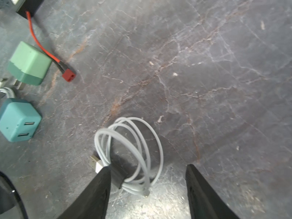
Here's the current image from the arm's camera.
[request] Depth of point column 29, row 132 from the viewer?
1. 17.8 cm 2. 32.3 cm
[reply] 1
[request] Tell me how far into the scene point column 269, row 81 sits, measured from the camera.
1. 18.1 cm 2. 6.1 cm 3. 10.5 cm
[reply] 3
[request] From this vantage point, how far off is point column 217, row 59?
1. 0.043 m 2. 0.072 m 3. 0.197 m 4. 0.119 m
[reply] 4
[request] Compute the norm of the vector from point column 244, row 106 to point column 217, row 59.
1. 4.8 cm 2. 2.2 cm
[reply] 1
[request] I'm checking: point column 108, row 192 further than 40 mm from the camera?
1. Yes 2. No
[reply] 1
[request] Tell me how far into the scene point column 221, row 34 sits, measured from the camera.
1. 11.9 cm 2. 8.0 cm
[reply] 1
